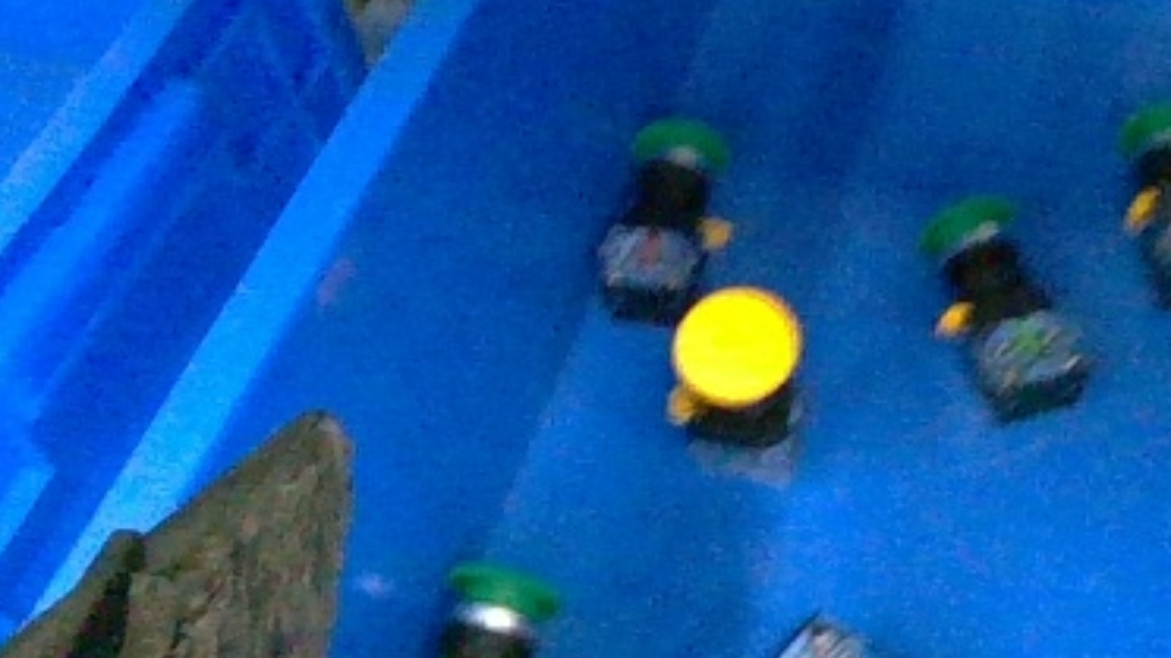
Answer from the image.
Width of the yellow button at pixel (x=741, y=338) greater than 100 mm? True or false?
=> False
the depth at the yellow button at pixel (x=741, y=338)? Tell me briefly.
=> From the viewpoint of this photo, the yellow button at pixel (x=741, y=338) is 402 mm away.
